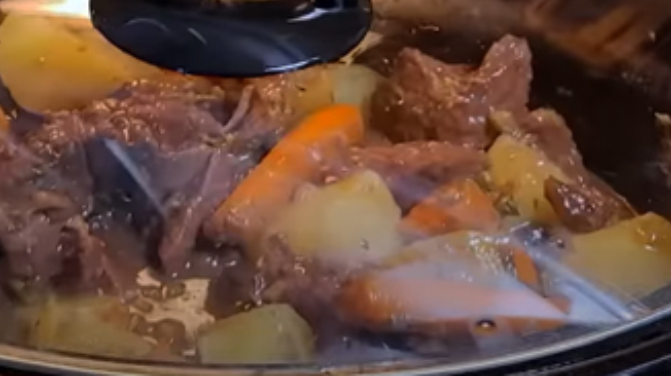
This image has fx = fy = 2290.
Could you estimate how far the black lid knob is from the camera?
62.2 cm
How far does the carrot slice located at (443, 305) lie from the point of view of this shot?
57.0 cm
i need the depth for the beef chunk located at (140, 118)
64.1 cm
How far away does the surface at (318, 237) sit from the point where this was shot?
60.1 cm
